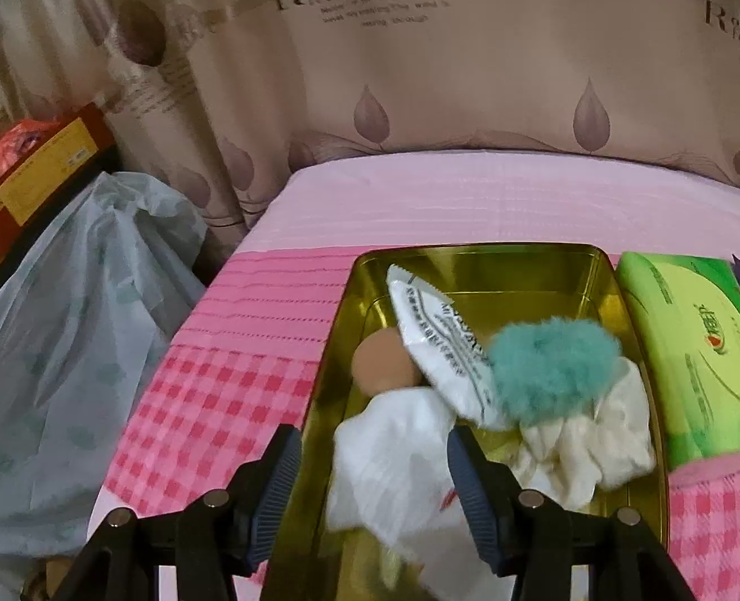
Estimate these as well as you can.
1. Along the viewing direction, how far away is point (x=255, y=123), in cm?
44.6cm.
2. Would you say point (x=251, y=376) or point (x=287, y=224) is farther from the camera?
Point (x=287, y=224).
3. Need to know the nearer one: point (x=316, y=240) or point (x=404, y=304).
Point (x=404, y=304).
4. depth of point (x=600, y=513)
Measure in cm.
12.9cm.
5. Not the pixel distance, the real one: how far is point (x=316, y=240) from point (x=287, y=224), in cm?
6.9cm.
